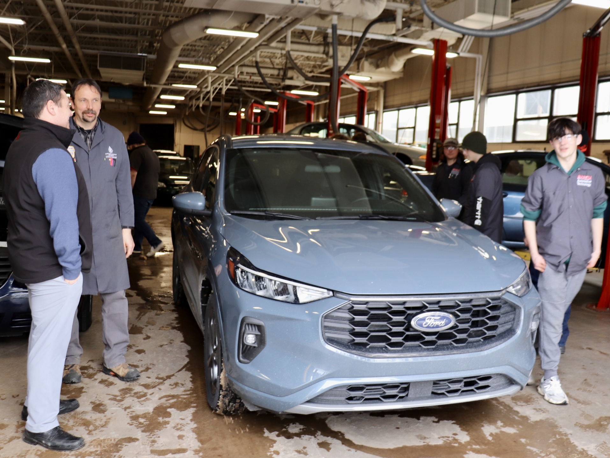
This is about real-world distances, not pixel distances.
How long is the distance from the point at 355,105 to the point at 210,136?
14892 millimetres

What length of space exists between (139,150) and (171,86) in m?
15.8

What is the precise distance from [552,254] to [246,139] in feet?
7.11

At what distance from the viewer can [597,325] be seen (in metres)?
5.30

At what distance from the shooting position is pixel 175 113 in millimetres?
37605

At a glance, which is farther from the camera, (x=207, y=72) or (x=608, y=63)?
(x=207, y=72)

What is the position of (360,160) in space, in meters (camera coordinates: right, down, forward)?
(0.39, -0.49, 4.10)

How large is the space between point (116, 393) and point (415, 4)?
1211 cm

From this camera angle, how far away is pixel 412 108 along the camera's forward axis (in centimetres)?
2115

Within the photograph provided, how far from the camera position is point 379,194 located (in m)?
3.87

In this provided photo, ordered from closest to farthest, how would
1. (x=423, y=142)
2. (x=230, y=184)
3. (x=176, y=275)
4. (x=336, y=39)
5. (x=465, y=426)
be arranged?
(x=465, y=426) → (x=230, y=184) → (x=176, y=275) → (x=336, y=39) → (x=423, y=142)

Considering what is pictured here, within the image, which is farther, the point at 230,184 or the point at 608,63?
the point at 608,63

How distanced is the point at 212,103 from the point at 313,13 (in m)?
23.3

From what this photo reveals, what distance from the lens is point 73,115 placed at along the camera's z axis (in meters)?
3.55

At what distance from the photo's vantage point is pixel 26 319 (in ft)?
12.4

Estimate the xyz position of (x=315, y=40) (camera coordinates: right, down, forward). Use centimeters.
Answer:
(34, -622, 1915)

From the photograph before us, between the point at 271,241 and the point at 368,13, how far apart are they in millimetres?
9866

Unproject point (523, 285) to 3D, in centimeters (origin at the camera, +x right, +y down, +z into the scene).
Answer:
(112, 29, 298)

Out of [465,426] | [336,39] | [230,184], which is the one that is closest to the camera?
[465,426]

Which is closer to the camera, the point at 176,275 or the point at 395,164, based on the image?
the point at 395,164

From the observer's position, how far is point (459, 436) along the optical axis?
300cm

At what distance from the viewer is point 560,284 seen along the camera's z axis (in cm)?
350

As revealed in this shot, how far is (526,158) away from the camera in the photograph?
7.48 meters
